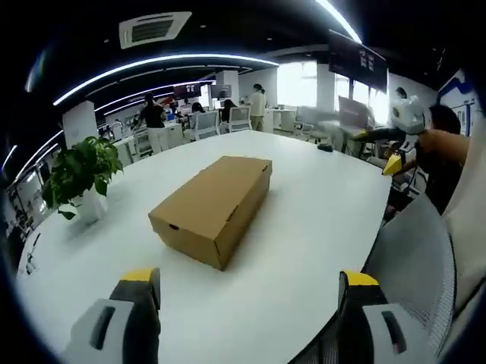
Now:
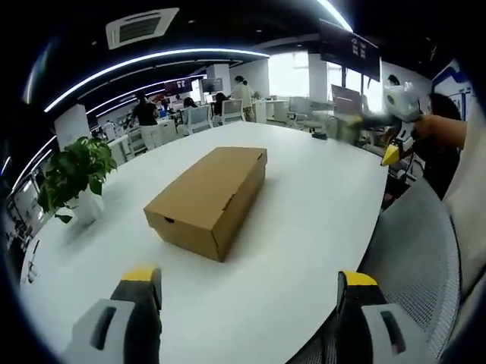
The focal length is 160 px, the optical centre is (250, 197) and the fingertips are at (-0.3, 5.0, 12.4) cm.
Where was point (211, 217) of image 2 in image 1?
[215, 227]
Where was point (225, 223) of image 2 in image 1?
[228, 233]
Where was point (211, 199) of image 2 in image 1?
[215, 209]
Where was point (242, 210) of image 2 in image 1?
[245, 220]
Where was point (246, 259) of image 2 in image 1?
[247, 268]
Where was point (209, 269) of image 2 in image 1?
[211, 276]
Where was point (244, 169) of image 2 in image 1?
[249, 180]
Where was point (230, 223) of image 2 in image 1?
[233, 233]
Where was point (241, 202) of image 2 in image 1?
[245, 213]
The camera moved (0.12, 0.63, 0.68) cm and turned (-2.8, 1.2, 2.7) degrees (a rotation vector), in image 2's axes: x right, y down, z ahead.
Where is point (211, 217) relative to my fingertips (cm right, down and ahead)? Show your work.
Match in image 1: (215, 227)
Lens distortion: small
Without the rotation = (215, 227) rotated by (2.8, -1.2, -2.7) degrees = (213, 221)
Disparity in y = 221 - 217 = 4 px, too small to triangulate
Estimated depth ≈ 22.1 cm
Right of the camera = (x - centre x) × depth / focal length = (211 - 250) × 22.1 / 160 = -5.4 cm
Down from the camera = (y - centre y) × depth / focal length = (217 - 197) × 22.1 / 160 = 2.8 cm
Offset = (right, down, depth) - fingertips = (-5.4, 2.8, 22.1) - (-0.3, 5.0, 12.4) = (-5.1, -2.2, 9.7) cm
Would the fingertips close on that exact spot? no
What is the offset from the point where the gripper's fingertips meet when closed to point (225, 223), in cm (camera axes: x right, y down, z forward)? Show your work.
Match in image 1: (228, 233)
Lens distortion: small
Without the rotation = (228, 233) rotated by (2.8, -1.2, -2.7) degrees = (226, 226)
Disparity in y = 226 - 223 = 3 px, too small to triangulate
Estimated depth ≈ 24.8 cm
Right of the camera = (x - centre x) × depth / focal length = (225 - 250) × 24.8 / 160 = -3.9 cm
Down from the camera = (y - centre y) × depth / focal length = (223 - 197) × 24.8 / 160 = 4.0 cm
Offset = (right, down, depth) - fingertips = (-3.9, 4.0, 24.8) - (-0.3, 5.0, 12.4) = (-3.6, -1.0, 12.4) cm
Would the fingertips close on that exact spot? no
